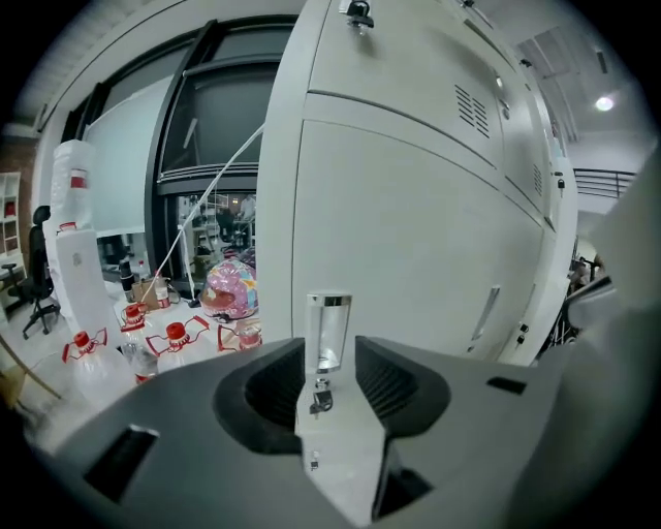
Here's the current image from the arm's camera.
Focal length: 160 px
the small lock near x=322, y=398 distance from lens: 15 cm
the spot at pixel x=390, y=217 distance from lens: 13 cm
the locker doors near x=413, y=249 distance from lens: 14 cm
